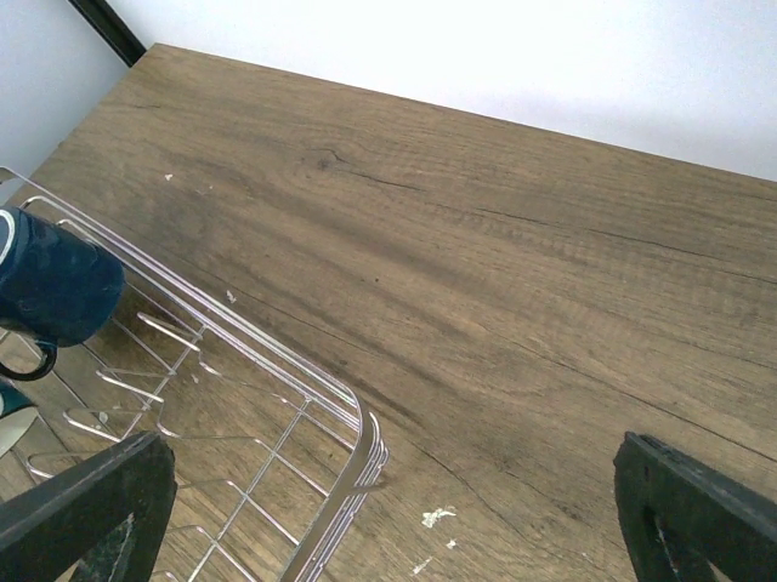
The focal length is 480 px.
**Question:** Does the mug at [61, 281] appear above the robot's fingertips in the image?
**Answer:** yes

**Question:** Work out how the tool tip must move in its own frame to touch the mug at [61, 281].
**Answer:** left: 24.9 cm, down: 7.2 cm, forward: 24.7 cm

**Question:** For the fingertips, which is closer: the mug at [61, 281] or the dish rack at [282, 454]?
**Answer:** dish rack

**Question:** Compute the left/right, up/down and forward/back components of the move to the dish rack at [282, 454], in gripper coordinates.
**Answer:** left: 7.4 cm, down: 16.3 cm, forward: 16.9 cm

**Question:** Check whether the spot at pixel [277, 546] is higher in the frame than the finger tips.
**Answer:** no

